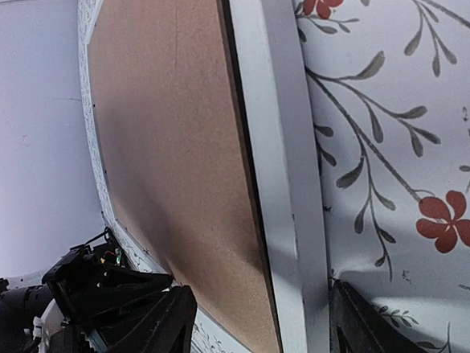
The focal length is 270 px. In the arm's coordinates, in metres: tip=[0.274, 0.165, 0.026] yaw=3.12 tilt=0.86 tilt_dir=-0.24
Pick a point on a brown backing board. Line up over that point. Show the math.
Brown backing board: at (172, 143)
Where the gripper would land: (280, 286)
Error right in the image ≈ -0.092 m
Error up in the image ≈ 0.043 m
Image right, in the arm's axes = (cos(yaw), sin(yaw)) = (cos(3.12), sin(3.12)) = (-1.000, 0.022)
Image up, in the arm's axes = (-sin(yaw), cos(yaw)) = (-0.022, -1.000)
Move = error right * image right + error up * image up = -0.092 * (-1.000, 0.022) + 0.043 * (-0.022, -1.000) = (0.091, -0.045) m
New position = tip + move = (0.274, 0.165) + (0.091, -0.045) = (0.365, 0.120) m
Length of the move = sqrt(0.091^2 + (-0.045)^2) = 0.102 m
Lined up already (within 0.02 m)? 0.102 >= 0.02, so no
